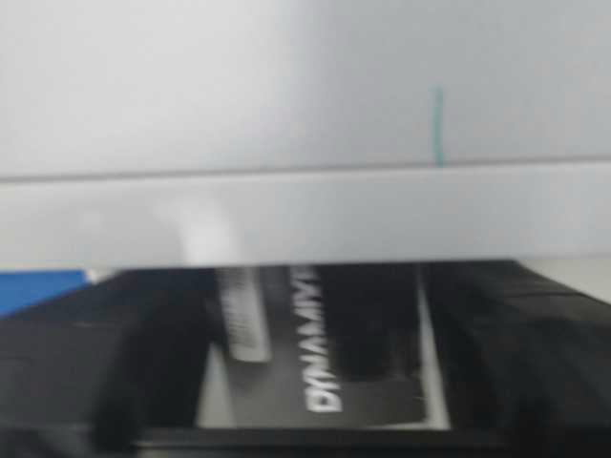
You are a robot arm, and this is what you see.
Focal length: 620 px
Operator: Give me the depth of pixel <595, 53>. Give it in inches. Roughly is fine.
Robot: Roughly 3in
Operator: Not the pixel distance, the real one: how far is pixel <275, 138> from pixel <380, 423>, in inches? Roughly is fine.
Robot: Roughly 3in
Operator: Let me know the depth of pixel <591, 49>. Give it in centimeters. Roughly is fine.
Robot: Roughly 8cm
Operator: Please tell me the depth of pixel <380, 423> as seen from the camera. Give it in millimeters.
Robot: Roughly 144mm
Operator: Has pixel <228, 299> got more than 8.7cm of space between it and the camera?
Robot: Yes
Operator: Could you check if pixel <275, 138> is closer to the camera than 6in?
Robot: Yes
